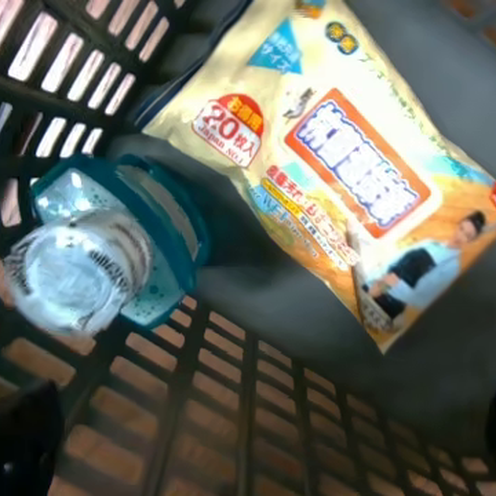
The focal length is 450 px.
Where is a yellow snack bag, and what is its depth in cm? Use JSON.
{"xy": [298, 115], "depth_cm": 25.4}
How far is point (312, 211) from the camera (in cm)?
26.6
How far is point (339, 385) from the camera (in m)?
0.300
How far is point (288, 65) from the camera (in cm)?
25.0
